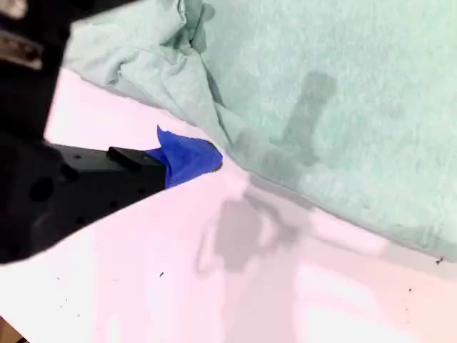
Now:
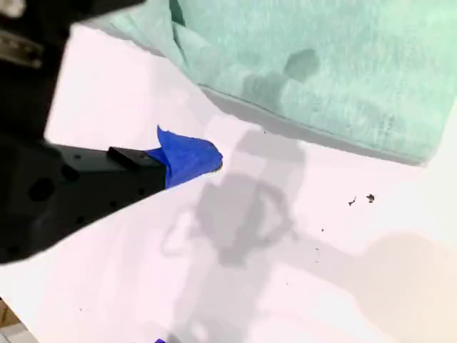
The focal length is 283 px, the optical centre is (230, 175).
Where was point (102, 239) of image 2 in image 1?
[153, 294]
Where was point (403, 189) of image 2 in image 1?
out of view
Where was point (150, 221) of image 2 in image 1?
[203, 275]
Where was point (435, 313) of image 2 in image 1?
out of view
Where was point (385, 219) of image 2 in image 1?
out of view
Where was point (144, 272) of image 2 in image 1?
[206, 327]
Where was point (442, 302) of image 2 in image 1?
out of view
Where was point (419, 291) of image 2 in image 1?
out of view
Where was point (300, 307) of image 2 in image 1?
out of view
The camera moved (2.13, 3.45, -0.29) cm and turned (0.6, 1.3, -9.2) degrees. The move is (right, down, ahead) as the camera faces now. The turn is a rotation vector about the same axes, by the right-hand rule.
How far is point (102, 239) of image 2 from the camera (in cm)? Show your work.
Match in image 1: (153, 294)
Lens distortion: small
Corrected for the turn = (153, 294) rotated by (-0.6, -1.3, 9.2) degrees = (127, 284)
Parallax in y = 284 - 239 = 45 px
Pixels from centre = 284 - 175 = 109 px
Depth = (focal length × move down - pixels from centre × move ahead) / parallax = (283 × 3.45 - 109 × (-0.29)) / 45 = (976.35 - (-31.61)) / 45 = 1007.96 / 45 = 22.4 cm
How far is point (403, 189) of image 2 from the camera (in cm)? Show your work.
Match in image 1: out of view, so can't triangulate
Depth ≈ 11.0 cm
